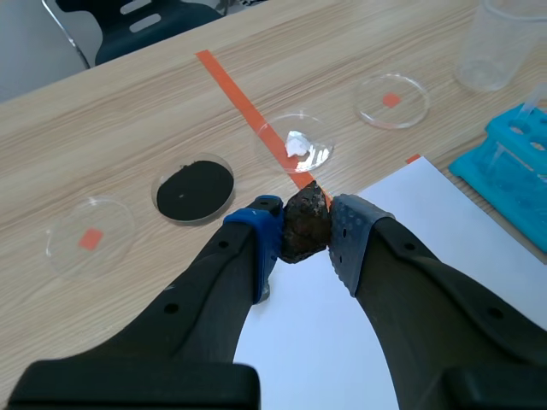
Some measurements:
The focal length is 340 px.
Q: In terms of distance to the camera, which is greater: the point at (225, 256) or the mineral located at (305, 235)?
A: Comparing the mineral located at (305, 235) and the point at (225, 256), the more distant object is the mineral located at (305, 235).
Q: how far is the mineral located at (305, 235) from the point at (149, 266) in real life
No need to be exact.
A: Measured point to point, the point at (149, 266) and the mineral located at (305, 235) are 227 millimeters apart.
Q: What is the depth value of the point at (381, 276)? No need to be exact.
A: Seen from the camera, the point at (381, 276) lies at a depth of 104 millimeters.
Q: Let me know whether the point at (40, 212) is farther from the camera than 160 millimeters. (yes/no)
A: Yes
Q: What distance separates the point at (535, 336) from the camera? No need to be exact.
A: From the look of it, the point at (535, 336) is 64 millimeters from the camera.
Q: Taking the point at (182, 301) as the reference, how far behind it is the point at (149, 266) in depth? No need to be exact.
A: The point at (149, 266) is more remote from the camera than the point at (182, 301) by 237 millimeters.
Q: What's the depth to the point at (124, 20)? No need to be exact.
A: Along the camera's viewing axis, the point at (124, 20) is 984 millimeters out.
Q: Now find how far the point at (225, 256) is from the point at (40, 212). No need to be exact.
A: The 3D distance between the point at (40, 212) and the point at (225, 256) comes to 349 millimeters.
